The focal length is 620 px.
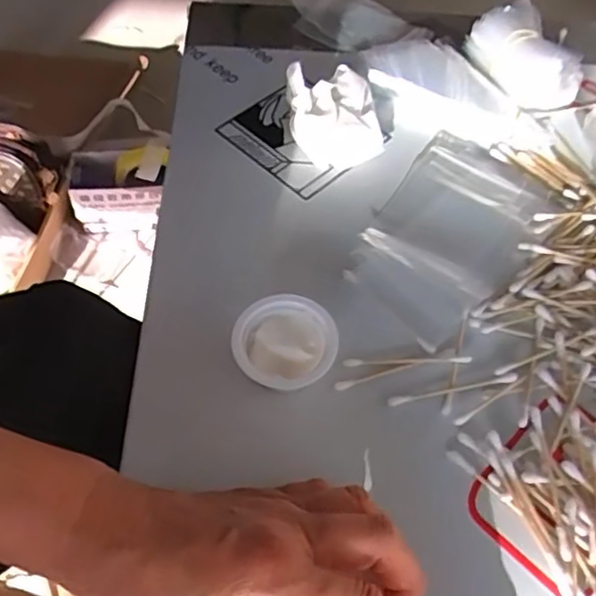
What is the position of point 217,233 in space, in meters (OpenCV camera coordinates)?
(-0.053, -0.042, 0.407)

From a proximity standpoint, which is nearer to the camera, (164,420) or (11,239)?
(164,420)

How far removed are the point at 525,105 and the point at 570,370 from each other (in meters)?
0.22

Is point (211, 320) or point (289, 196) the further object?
point (289, 196)

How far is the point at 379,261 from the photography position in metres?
0.38

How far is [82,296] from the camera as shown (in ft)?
1.20

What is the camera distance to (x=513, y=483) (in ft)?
1.02

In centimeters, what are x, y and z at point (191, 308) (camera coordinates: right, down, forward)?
(-6.4, 0.6, 37.7)

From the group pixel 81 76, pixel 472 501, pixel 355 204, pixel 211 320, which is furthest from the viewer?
pixel 81 76

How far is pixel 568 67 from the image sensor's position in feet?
1.43

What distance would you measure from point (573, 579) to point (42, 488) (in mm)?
242

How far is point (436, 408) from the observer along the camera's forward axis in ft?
1.11

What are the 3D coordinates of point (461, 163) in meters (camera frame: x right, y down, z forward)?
(0.113, -0.093, 0.425)

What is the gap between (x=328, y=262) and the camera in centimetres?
38.6

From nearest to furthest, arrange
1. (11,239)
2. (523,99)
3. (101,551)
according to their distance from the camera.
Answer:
(101,551) → (523,99) → (11,239)

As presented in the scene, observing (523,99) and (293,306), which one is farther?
(523,99)

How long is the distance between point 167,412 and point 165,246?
0.373 ft

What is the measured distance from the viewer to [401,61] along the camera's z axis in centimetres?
45.8

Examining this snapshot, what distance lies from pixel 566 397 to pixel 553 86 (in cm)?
23.1

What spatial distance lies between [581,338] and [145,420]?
0.25 metres

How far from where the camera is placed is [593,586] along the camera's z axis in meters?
0.29

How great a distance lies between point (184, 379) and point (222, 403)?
2.5 centimetres

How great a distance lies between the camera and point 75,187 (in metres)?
0.88
